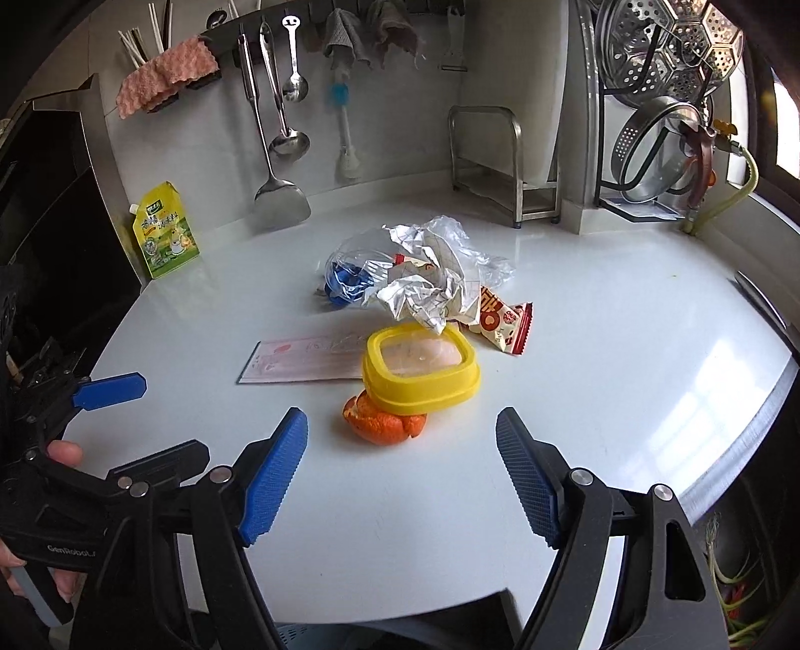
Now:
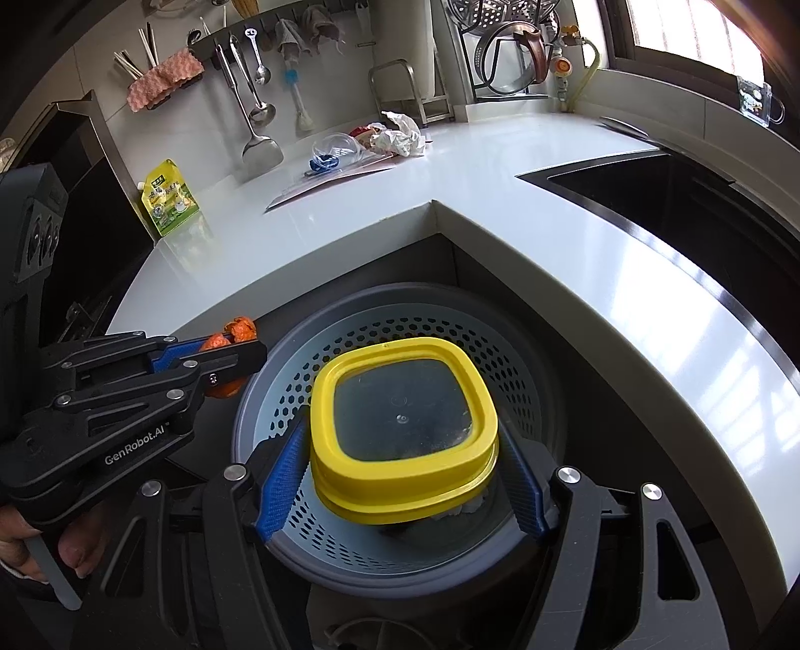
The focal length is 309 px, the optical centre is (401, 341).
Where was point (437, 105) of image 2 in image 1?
[542, 193]
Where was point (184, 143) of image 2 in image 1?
[189, 164]
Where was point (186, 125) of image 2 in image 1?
[193, 140]
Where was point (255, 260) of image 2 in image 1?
hidden
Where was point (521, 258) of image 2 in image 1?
out of view
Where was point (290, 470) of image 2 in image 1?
on the gripper
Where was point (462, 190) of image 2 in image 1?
hidden
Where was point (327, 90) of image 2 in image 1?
[388, 123]
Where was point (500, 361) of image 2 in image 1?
out of view
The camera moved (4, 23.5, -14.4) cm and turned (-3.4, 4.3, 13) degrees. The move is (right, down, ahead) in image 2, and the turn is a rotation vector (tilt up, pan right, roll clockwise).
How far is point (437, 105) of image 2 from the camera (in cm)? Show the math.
Same point in image 1: (542, 193)
Lens distortion: too large to triangulate
Estimated depth ≈ 51.1 cm
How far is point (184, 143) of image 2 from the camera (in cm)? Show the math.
Same point in image 1: (189, 164)
Lens distortion: too large to triangulate
Estimated depth ≈ 50.0 cm
